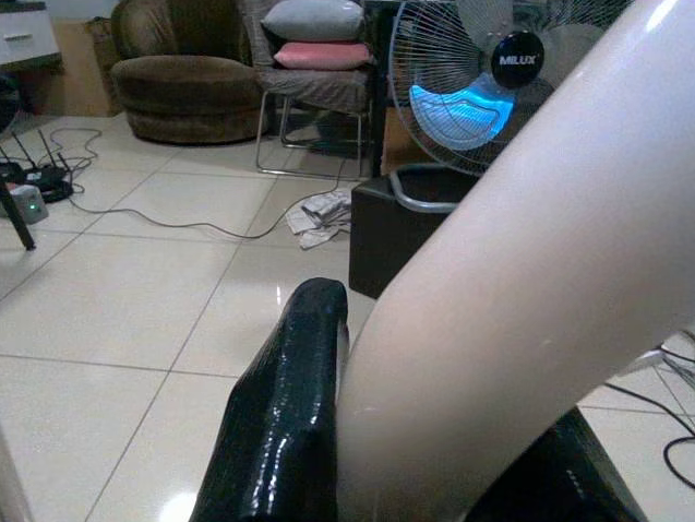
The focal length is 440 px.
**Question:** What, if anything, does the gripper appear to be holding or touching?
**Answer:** The gripper appears to be touching a large, smooth, pale object with a rounded shape.

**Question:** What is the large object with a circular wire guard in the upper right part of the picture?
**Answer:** It is an electric fan.

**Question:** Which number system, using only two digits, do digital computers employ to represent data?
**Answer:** The binary system

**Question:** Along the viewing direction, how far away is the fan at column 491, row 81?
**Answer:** Its depth is about 75.7 cm.

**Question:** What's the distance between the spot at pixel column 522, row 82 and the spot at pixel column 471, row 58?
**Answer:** Around 9.5 cm, point to point.

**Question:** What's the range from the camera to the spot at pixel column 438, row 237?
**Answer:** I'd say 6.8 cm.

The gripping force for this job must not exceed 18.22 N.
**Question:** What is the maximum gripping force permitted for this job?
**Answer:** The maximum permitted gripping force is 18.22 N.

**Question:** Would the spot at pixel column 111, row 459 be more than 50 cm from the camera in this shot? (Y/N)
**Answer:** Y.

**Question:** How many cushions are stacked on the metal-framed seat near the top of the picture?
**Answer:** There are two cushions stacked on it.

